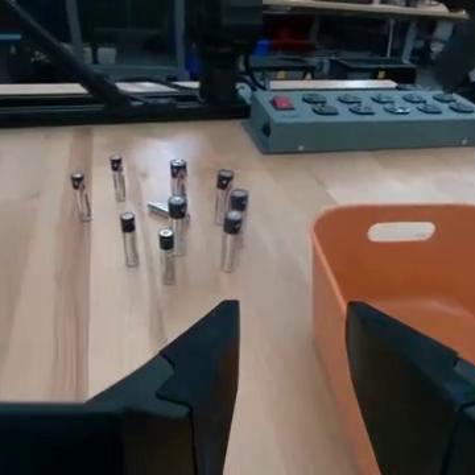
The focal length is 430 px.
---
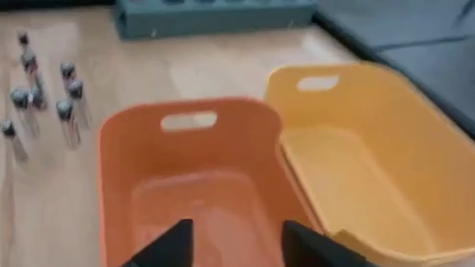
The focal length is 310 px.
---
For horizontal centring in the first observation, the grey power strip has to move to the left.
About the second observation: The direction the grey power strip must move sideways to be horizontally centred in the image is right.
